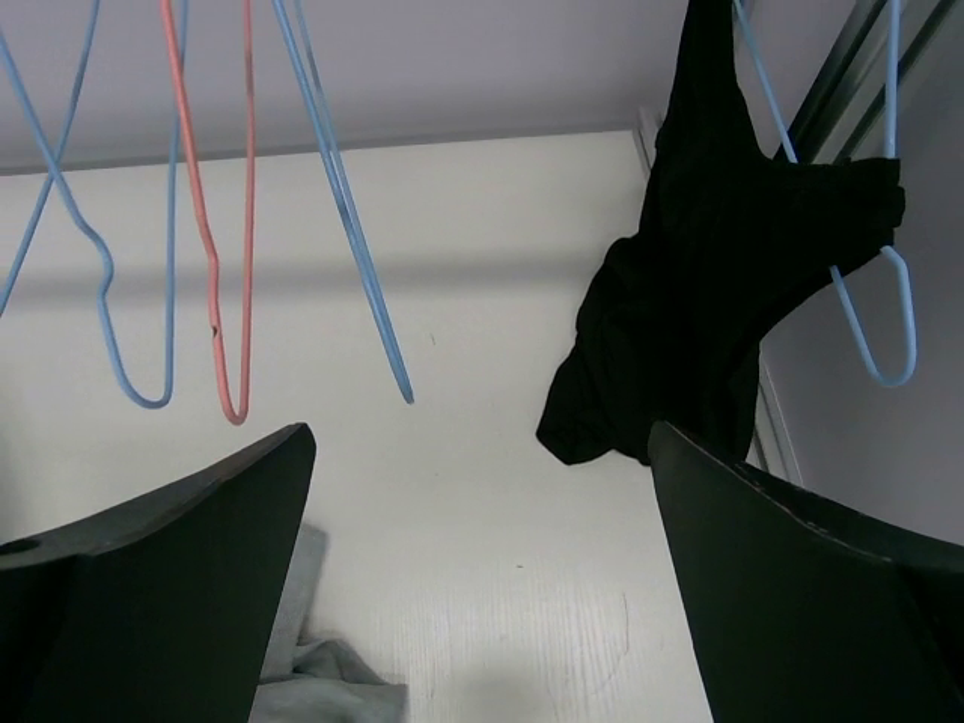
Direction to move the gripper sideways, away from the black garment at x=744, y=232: left.
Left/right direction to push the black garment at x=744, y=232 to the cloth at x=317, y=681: left.
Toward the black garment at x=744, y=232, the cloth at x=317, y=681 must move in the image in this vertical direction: up.
